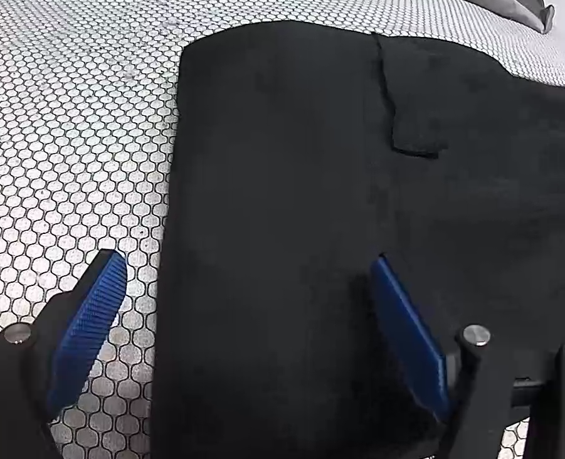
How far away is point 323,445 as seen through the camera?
0.12 meters

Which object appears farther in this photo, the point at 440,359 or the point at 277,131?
the point at 277,131

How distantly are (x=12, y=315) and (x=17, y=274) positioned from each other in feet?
0.07

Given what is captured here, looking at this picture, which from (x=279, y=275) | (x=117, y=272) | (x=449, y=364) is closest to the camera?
(x=449, y=364)

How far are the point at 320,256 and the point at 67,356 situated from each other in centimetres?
11.3

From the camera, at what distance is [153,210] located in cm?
18.8

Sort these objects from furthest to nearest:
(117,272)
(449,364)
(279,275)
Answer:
(279,275), (117,272), (449,364)

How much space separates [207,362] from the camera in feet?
0.44

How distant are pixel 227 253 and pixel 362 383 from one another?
0.251 ft

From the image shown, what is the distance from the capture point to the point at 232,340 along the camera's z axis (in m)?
0.14

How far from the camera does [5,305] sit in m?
0.14

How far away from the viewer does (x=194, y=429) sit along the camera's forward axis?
4.73 inches

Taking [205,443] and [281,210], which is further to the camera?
[281,210]

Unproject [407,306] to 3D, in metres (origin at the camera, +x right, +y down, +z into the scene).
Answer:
(0.035, 0.023, 0.104)

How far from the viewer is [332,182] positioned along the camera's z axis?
189 millimetres

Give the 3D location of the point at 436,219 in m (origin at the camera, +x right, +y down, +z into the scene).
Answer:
(0.081, -0.003, 0.192)

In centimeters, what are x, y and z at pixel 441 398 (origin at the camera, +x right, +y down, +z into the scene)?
(3.5, 3.8, 7.4)

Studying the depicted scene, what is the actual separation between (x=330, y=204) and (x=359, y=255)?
2.9 centimetres

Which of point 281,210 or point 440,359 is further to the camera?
point 281,210

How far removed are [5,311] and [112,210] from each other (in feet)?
0.25

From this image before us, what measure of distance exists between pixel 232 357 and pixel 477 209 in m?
0.15

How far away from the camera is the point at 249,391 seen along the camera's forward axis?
0.13m

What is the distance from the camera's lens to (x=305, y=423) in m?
0.13
